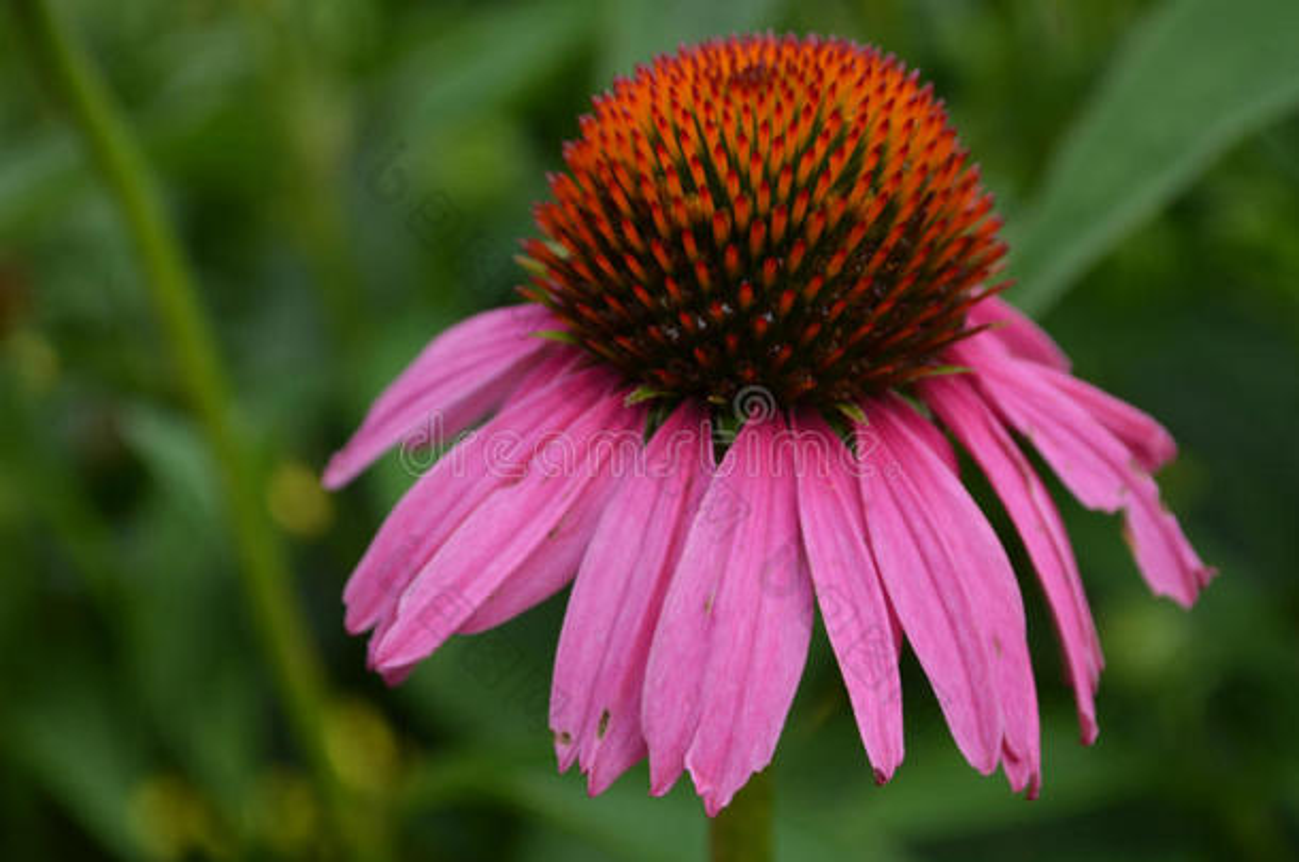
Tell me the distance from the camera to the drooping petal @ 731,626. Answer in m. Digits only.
0.138
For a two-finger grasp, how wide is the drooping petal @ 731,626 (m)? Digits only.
0.010
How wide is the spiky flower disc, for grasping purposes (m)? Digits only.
0.037
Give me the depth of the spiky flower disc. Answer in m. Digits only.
0.159
